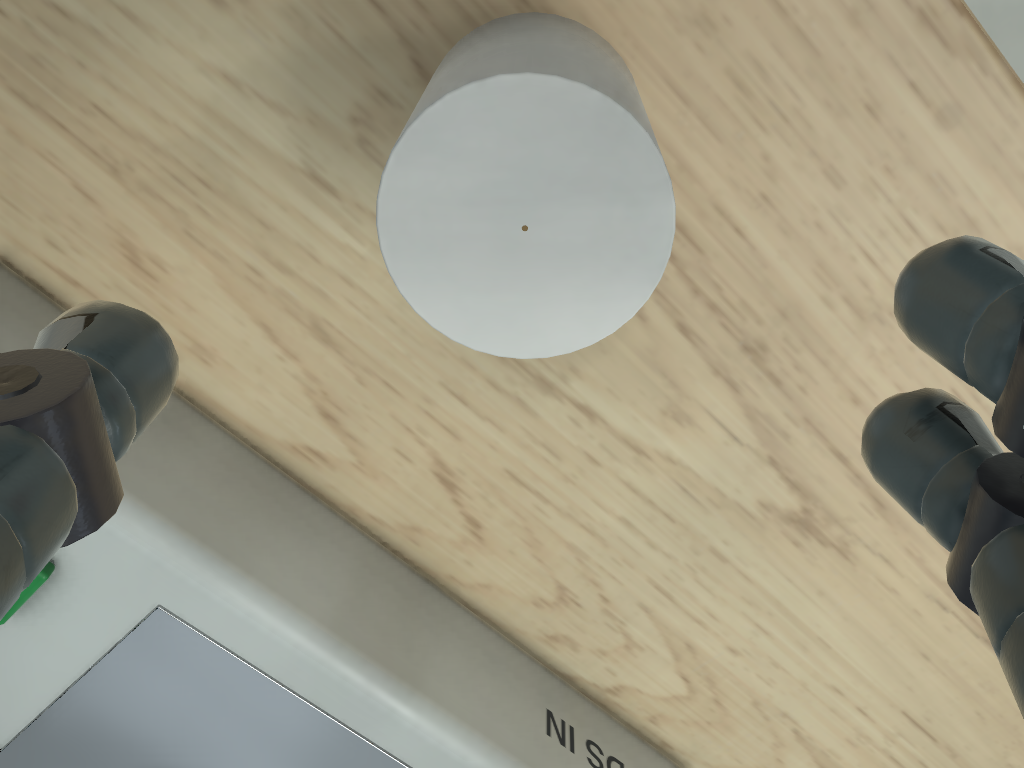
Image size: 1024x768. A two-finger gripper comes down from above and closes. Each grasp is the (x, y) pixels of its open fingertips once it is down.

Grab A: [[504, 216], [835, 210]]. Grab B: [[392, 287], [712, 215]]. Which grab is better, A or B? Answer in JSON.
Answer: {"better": "B", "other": "finger_hits_object"}

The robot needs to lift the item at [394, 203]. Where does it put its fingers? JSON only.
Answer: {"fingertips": [[351, 164], [710, 188]]}

